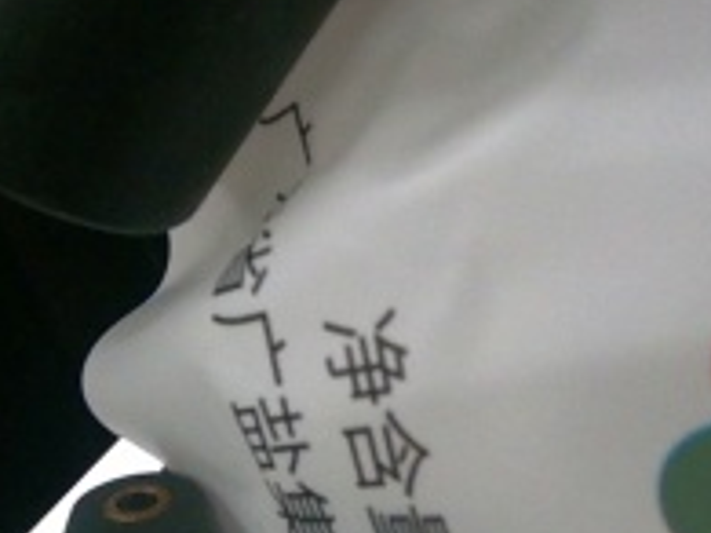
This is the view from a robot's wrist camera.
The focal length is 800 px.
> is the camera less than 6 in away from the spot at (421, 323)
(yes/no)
yes
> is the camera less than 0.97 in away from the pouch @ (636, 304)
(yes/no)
no
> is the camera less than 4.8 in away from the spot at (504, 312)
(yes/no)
yes
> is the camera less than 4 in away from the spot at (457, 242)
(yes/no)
yes
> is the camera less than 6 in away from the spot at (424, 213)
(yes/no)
yes
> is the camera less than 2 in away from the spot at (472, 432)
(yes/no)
no
